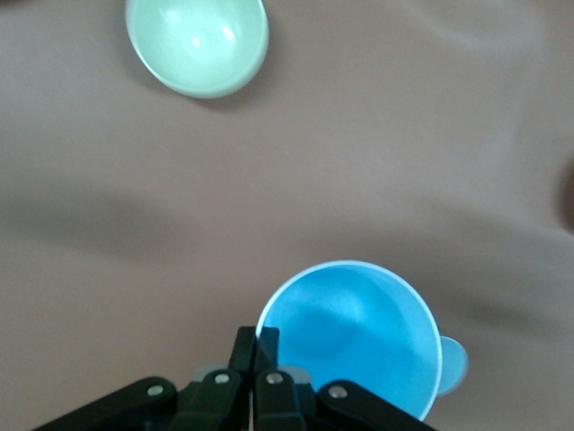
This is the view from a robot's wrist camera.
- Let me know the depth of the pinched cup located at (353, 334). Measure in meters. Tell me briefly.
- 0.217 m.
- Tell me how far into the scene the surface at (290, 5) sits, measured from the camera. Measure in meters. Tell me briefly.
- Its depth is about 0.413 m.
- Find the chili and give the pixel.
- I don't see any chili in this image.
